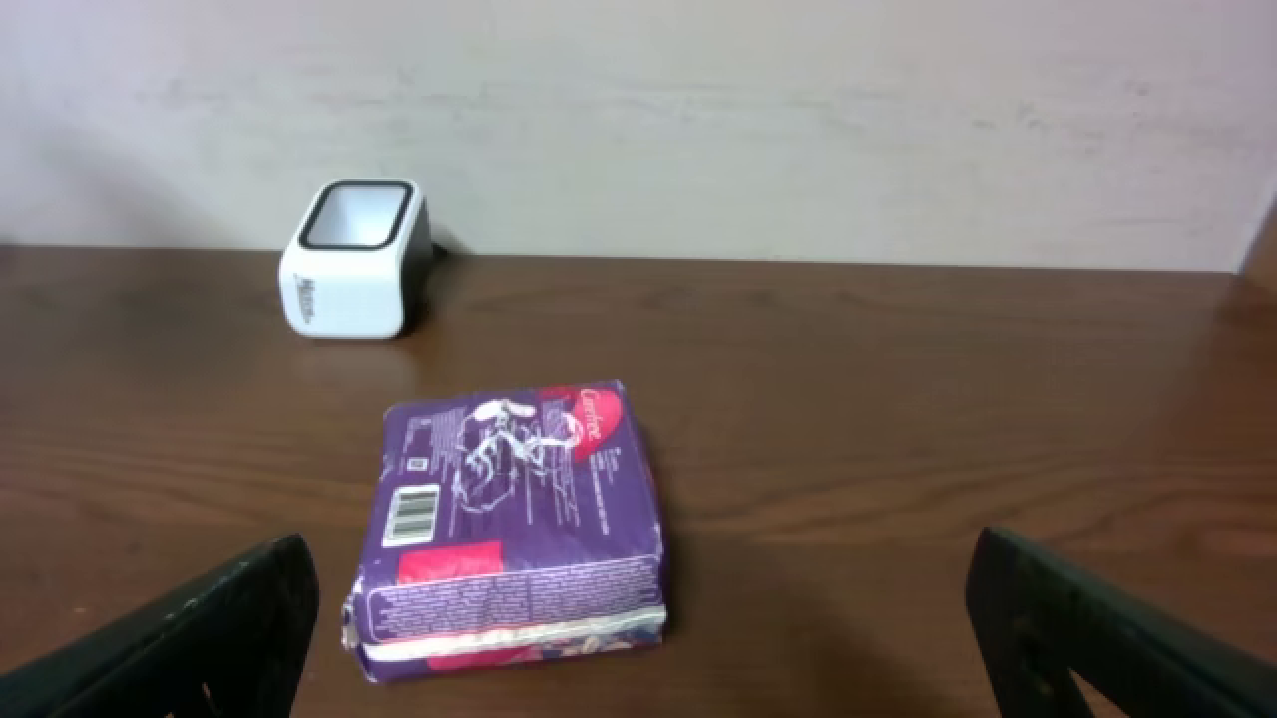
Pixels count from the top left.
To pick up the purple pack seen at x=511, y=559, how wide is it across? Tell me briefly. roughly 10.7 cm
